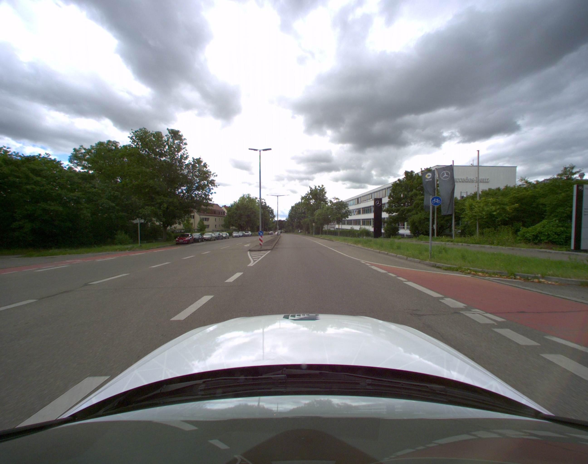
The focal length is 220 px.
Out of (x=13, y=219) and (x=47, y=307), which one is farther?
(x=13, y=219)

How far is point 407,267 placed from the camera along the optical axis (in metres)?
8.91

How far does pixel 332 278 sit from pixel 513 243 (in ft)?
42.7

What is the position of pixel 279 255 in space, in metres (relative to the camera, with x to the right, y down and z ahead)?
(-1.16, 1.54, 13.76)

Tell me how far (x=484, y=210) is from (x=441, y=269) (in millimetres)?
10646

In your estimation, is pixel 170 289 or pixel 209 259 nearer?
pixel 170 289

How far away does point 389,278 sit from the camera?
695 centimetres

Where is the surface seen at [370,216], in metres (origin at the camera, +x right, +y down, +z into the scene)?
(21.51, -4.24, 65.05)

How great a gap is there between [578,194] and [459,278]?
30.9ft

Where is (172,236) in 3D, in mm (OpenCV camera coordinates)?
(-24782, 1195, 43364)

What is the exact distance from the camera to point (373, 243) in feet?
60.2

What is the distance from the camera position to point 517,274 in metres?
6.41

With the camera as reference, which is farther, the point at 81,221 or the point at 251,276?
the point at 81,221

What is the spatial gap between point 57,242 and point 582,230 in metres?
41.3

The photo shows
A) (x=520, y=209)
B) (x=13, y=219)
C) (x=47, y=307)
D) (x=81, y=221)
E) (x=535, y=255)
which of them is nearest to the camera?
(x=47, y=307)

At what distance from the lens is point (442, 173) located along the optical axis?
2053cm

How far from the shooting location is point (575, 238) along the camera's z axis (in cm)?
1031

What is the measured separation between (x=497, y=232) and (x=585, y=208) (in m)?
6.35

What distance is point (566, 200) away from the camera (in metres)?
11.7

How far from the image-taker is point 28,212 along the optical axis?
63.8 feet

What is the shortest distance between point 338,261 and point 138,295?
8072 mm

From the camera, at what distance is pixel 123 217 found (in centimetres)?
2697

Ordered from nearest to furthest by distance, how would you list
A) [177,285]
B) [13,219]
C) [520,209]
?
[177,285], [520,209], [13,219]
